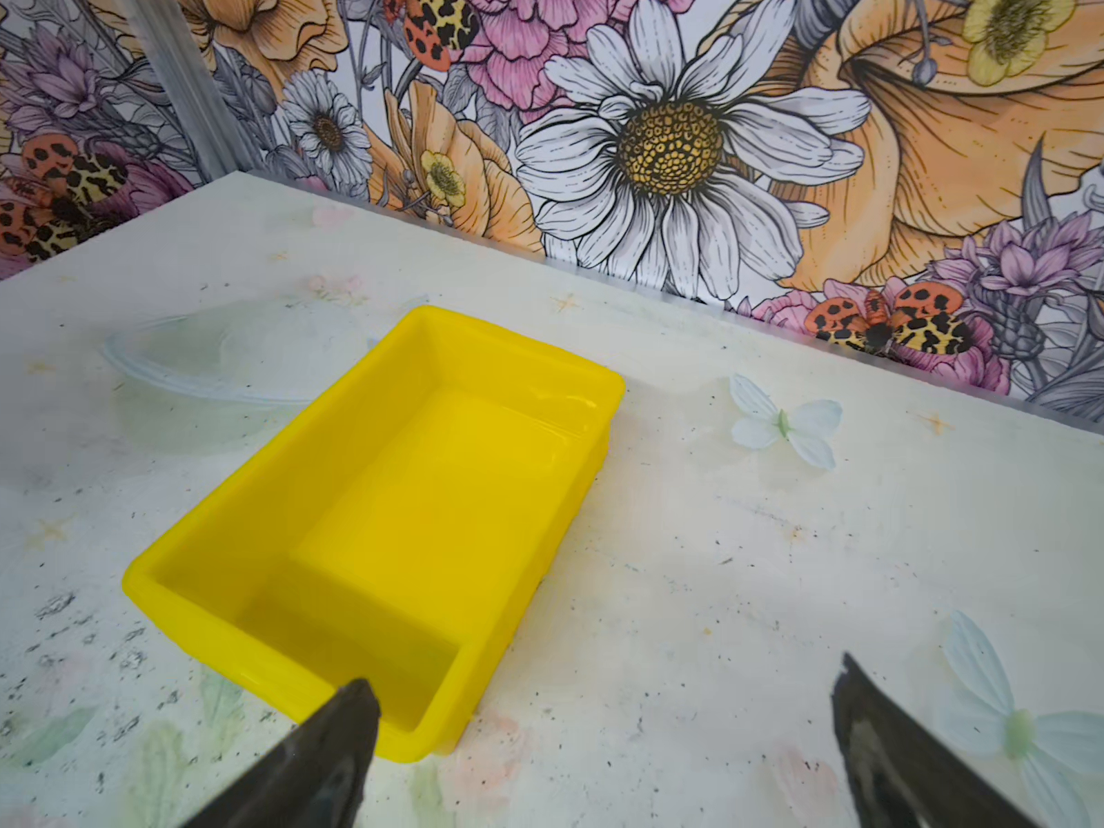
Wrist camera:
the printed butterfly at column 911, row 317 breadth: 2.4 inches
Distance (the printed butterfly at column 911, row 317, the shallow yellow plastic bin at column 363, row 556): 20.8 inches
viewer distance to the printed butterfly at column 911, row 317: 18.3 inches
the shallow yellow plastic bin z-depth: 12.4 inches
